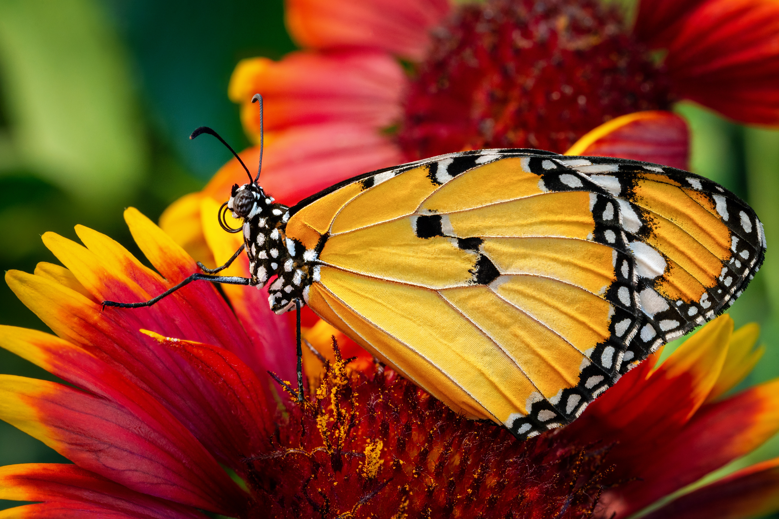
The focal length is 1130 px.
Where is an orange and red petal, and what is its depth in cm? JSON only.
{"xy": [135, 344], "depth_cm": 8.6}
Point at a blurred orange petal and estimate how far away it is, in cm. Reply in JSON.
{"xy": [309, 160], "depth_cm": 11.7}
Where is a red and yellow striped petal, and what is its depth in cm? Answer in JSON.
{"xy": [319, 90], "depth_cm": 12.4}
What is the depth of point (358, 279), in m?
0.092
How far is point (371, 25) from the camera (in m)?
0.128
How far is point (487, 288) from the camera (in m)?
0.092
